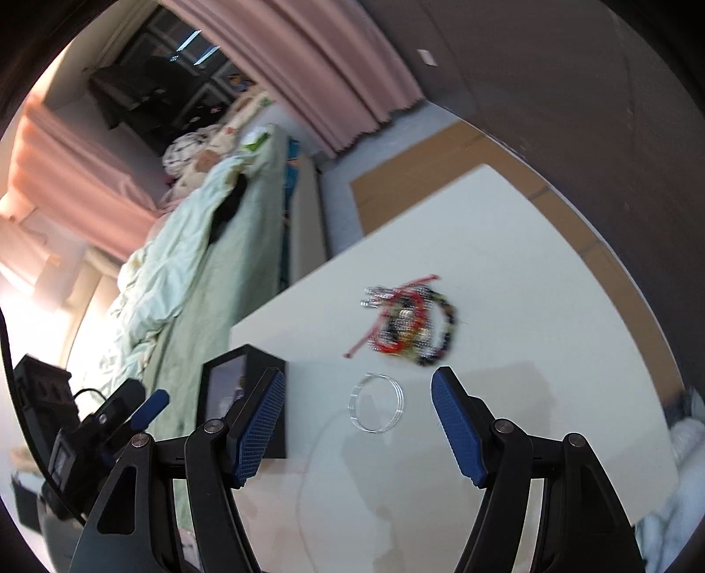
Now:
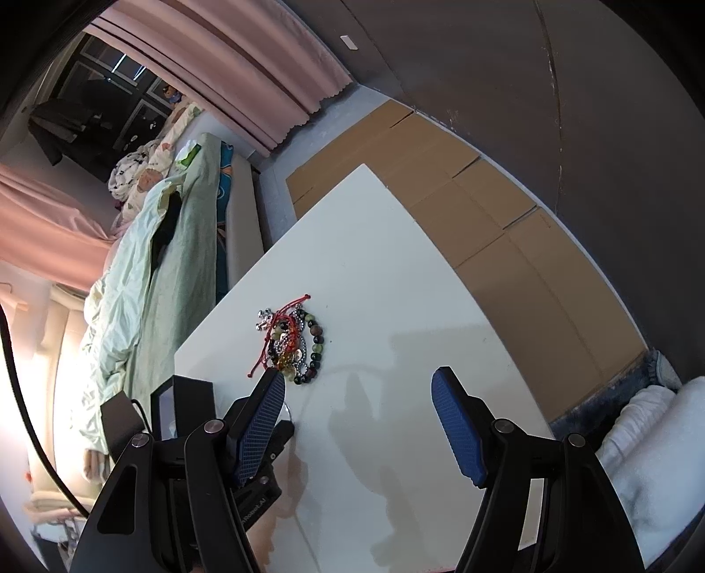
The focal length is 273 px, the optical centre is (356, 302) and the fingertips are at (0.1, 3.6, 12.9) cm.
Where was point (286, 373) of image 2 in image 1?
[406, 352]
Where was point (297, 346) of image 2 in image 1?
[423, 324]
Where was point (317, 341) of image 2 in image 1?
[450, 321]
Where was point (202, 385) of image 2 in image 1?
[274, 361]
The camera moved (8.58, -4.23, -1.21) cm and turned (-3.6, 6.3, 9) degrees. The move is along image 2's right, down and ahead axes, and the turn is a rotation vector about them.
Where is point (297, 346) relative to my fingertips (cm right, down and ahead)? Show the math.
In image 1: (423, 324)
Lens distortion: small
Without the rotation = (423, 324) rotated by (3.6, -6.3, -9) degrees = (393, 298)
Disparity in x = 393 - 297 = 96 px
Pixels from centre = 393 - 356 = 37 px
Depth = (focal length * move right - pixels from centre * move ahead) / disparity = (273 * 8.58 - 37 * (-1.21)) / 96 = (2342.34 - (-44.77)) / 96 = 2387.11 / 96 = 24.9 cm
Right of the camera: about -5.5 cm
Down from the camera: about 4.1 cm
From the fingertips = (right, down, depth) - fingertips = (-5.5, 4.1, 24.9) - (0.1, 3.6, 12.9) = (-5.6, 0.5, 12.0) cm
Is that point where the fingertips would close? no
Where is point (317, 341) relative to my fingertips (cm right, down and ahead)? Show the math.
In image 1: (450, 321)
Lens distortion: small
Without the rotation = (450, 321) rotated by (3.6, -6.3, -9) degrees = (418, 291)
Disparity in x = 418 - 317 = 101 px
Pixels from centre = 418 - 356 = 62 px
Depth = (focal length * move right - pixels from centre * move ahead) / disparity = (273 * 8.58 - 62 * (-1.21)) / 101 = (2342.34 - (-75.02)) / 101 = 2417.36 / 101 = 23.9 cm
Right of the camera = (x - centre x) * depth / focal length = (317 - 356) * 23.9 / 273 = -3.4 cm
Down from the camera = (y - centre y) * depth / focal length = (341 - 302) * 23.9 / 273 = 3.4 cm
From the fingertips = (right, down, depth) - fingertips = (-3.4, 3.4, 23.9) - (0.1, 3.6, 12.9) = (-3.5, -0.2, 11.0) cm
Is that point where the fingertips would close? no
